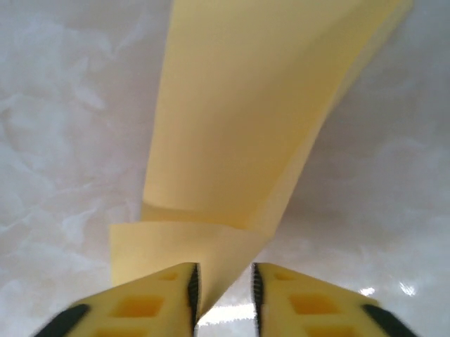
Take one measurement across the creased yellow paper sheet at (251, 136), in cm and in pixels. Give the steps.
Physical size ≈ 7.3 cm
Opposite edges: (160, 82), (302, 166)
Size in pixels = √((302 − 160)² + (166 − 82)²) = 165 px
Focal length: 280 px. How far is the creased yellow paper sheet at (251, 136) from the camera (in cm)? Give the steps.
Distance from the camera = focal length × physical size ÷ size in pixels = 280 × 7.3 ÷ 165 = 12.4 cm
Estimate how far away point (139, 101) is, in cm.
12.8
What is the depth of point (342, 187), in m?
0.116
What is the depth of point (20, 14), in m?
0.134
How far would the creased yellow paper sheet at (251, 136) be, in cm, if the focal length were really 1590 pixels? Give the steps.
Distance from the camera = focal length × physical size ÷ size in pixels = 1590 × 7.3 ÷ 165 = 70.3 cm
